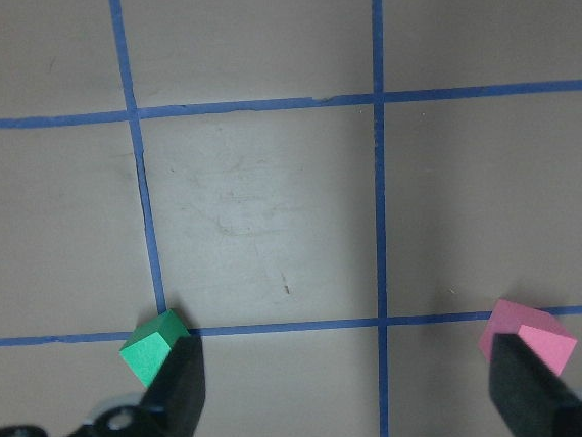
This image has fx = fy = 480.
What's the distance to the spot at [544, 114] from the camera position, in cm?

It's 45.3 centimetres away.

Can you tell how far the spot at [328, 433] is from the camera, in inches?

The spot at [328, 433] sits about 21.8 inches away.

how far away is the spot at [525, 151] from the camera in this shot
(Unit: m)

Around 0.463 metres.

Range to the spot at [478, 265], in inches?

Maybe 19.5 inches.

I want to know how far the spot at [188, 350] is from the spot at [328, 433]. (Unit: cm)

That's roughly 47.9 centimetres.

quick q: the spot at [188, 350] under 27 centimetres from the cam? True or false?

True

